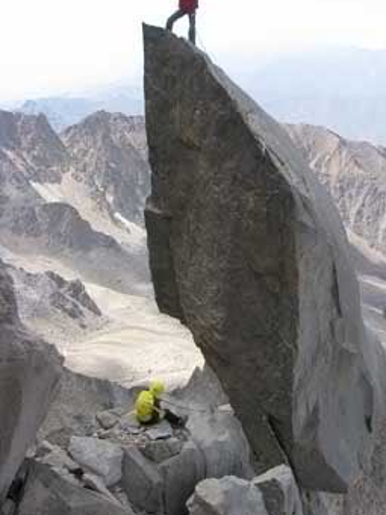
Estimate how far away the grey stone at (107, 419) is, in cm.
1318.0
